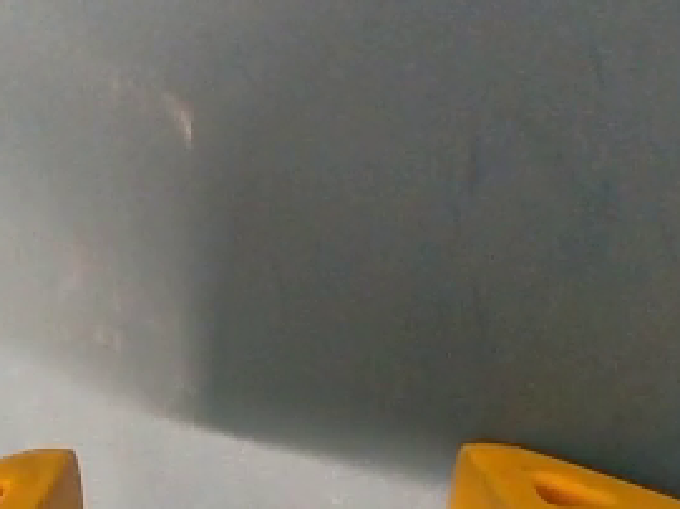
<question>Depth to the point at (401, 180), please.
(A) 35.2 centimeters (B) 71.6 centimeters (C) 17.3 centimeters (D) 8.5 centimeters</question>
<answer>(D) 8.5 centimeters</answer>
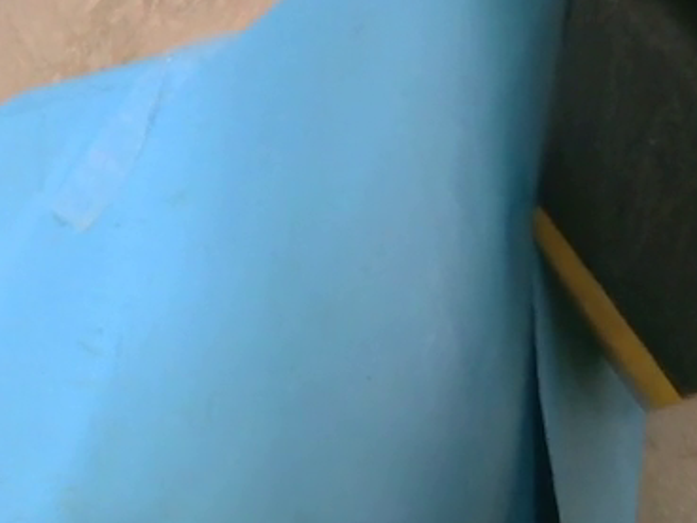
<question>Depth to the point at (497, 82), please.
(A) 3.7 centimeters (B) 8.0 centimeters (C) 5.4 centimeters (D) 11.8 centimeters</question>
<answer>(D) 11.8 centimeters</answer>
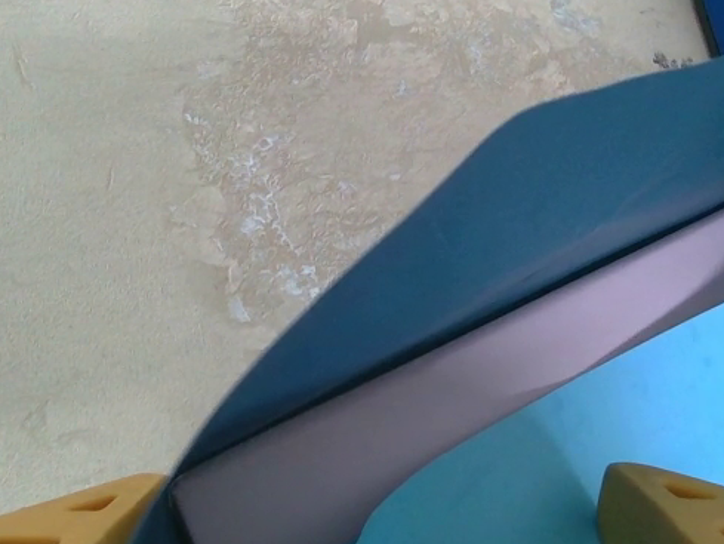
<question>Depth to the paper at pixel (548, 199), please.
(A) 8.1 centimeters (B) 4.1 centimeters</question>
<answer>(A) 8.1 centimeters</answer>
